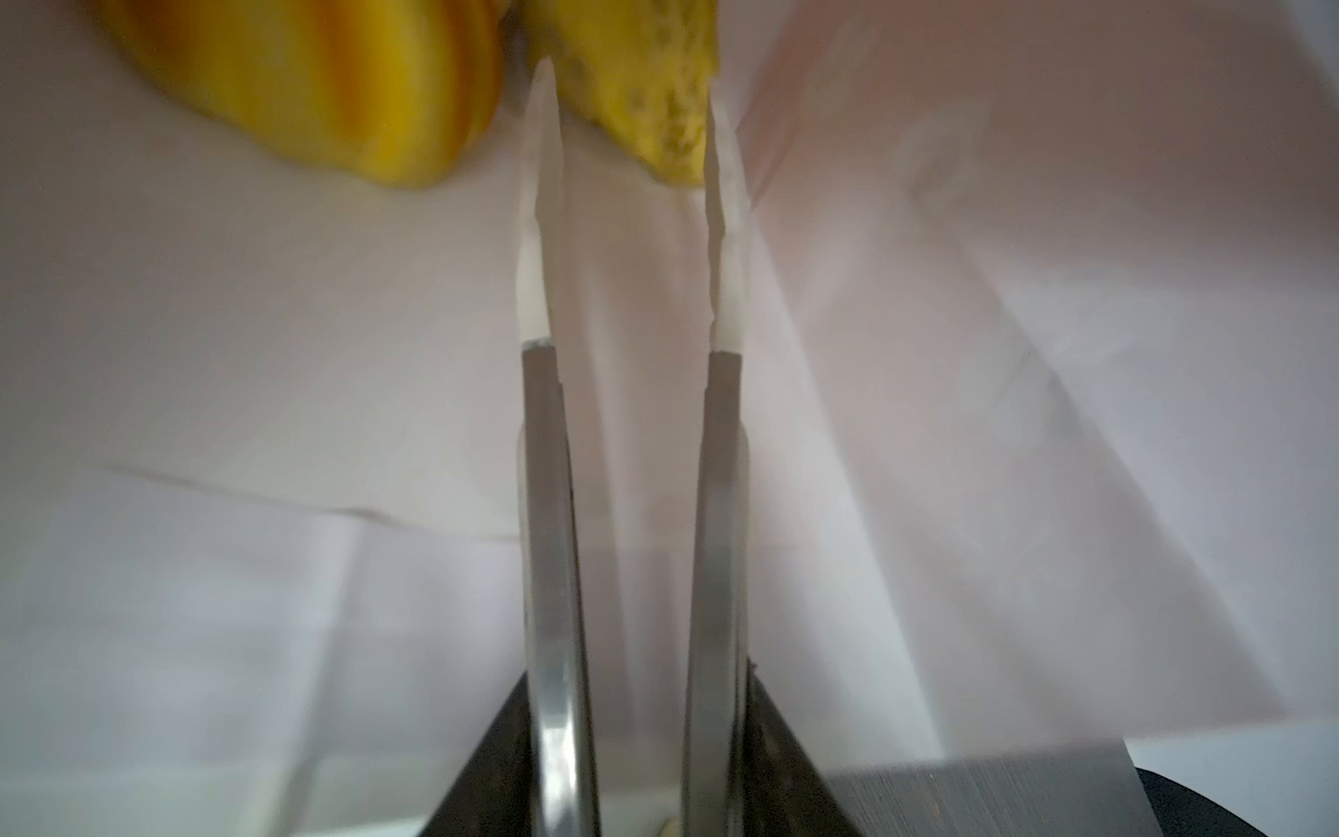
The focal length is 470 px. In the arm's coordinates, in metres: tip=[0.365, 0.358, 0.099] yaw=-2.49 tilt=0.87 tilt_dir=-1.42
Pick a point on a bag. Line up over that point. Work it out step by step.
Bag: at (311, 79)
Where the gripper would land: (635, 691)
Gap right in the image ≈ -0.076 m
Gap up in the image ≈ 0.139 m
Image right, in the arm's axes = (cos(yaw), sin(yaw)) = (cos(-2.49), sin(-2.49)) = (-0.795, -0.606)
Image up, in the arm's axes = (-sin(yaw), cos(yaw)) = (0.606, -0.795)
Move = gap right × image right + gap up × image up = -0.076 × (-0.795, -0.606) + 0.139 × (0.606, -0.795) = (0.145, -0.064) m
Goal = tip + move = (0.365, 0.358) + (0.145, -0.064) = (0.510, 0.294) m
Length of the move = √(0.145² + (-0.064)²) = 0.158 m
Lined up before moving (within 0.02 m)? 0.158 ≥ 0.02, so no
